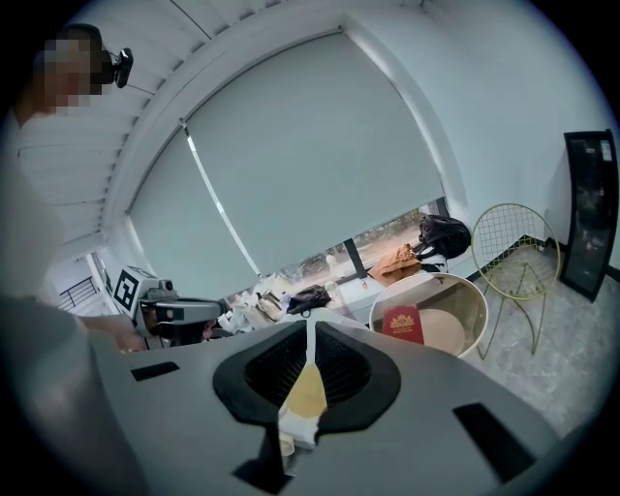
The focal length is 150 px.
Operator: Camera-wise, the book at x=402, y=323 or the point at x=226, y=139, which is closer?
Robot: The book at x=402, y=323.
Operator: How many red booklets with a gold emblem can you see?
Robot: Just one.
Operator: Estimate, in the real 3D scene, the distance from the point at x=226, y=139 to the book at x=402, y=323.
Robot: 169.2 centimetres.
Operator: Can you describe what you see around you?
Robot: I'm in a bright room with pale walls, and large grey blinds cover most of the windows. Below them are bags and assorted clutter, and to the right there's a rounded container with a red booklet in it, a round wire-mesh object on thin legs and a tall black cabinet-like object. Someone wearing a device on their head is at the left, near some equipment with a black-and-white square marker.
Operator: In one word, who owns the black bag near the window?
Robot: Unknown
